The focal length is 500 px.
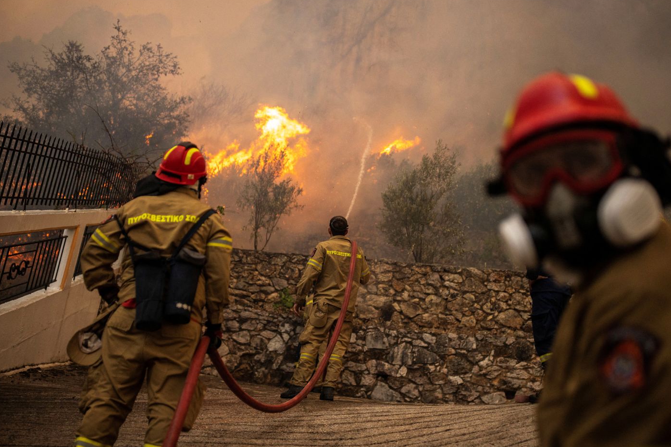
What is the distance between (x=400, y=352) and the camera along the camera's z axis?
815 cm

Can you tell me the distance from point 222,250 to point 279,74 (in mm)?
32285

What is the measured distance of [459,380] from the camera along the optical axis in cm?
806

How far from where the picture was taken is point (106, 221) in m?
2.93

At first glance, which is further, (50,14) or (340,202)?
(50,14)

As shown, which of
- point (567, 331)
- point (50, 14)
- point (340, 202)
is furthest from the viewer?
point (50, 14)

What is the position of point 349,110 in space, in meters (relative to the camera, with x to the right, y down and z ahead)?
(0.85, -7.10, 31.47)

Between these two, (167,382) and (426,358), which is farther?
(426,358)

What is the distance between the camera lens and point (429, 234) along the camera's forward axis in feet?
60.5

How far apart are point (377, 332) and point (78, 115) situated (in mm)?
23627

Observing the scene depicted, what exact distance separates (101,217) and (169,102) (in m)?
21.6

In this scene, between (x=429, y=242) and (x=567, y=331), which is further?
(x=429, y=242)

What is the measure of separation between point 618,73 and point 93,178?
34.6m

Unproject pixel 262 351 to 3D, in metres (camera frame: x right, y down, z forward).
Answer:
(-1.23, 2.14, 8.33)

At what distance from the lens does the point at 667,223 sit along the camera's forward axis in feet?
4.03

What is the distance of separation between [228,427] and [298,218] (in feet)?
62.3

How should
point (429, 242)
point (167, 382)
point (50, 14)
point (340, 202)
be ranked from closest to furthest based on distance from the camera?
point (167, 382)
point (429, 242)
point (340, 202)
point (50, 14)

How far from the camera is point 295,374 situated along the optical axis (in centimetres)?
610

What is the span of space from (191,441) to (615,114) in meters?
3.24

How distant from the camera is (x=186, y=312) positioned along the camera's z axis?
2.58 meters

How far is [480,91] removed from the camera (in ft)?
109

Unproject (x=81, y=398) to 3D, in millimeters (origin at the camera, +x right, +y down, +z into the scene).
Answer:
(-1305, 901, 2541)

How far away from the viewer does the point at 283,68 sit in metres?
33.6
